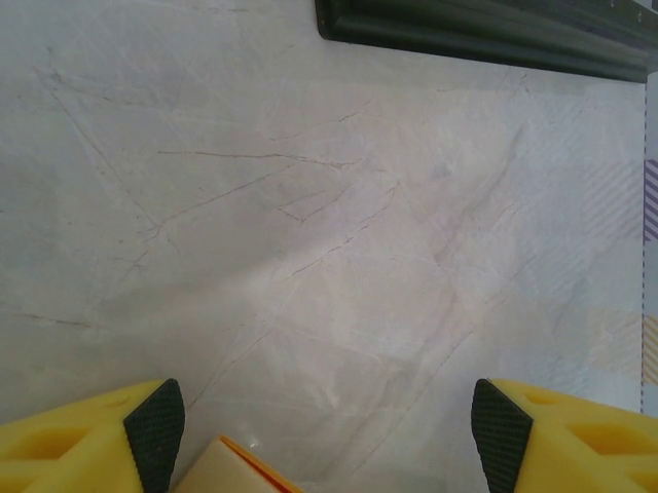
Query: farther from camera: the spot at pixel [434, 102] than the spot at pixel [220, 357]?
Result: Yep
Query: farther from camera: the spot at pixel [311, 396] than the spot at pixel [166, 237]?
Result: Yep
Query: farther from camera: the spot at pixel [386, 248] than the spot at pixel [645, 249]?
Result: Nope
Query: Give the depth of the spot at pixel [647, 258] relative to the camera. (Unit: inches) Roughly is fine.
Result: 16
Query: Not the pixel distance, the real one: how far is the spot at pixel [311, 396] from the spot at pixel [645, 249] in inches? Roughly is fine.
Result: 17
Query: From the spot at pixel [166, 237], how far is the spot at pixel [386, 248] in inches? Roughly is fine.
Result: 3
